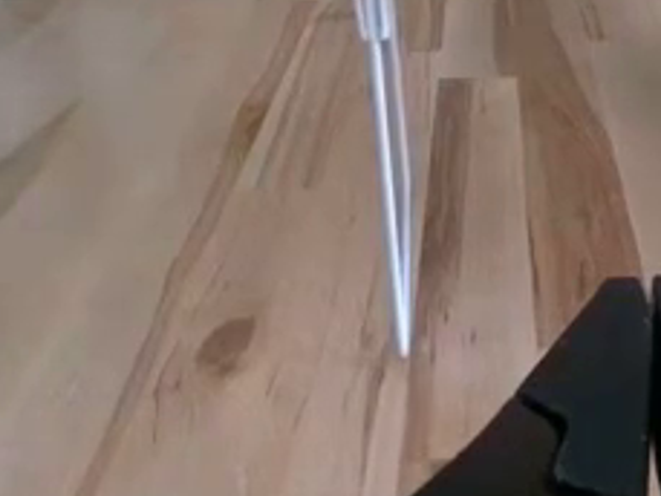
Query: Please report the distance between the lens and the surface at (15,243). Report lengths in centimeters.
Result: about 43.6 centimeters
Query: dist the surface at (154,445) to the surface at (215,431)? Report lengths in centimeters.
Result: about 1.8 centimeters
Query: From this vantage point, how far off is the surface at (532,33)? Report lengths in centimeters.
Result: about 56.5 centimeters
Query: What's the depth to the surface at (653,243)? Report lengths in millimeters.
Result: about 369 millimeters
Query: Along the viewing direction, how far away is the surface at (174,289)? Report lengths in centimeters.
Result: about 39.2 centimeters
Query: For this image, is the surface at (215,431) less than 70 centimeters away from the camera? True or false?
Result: true
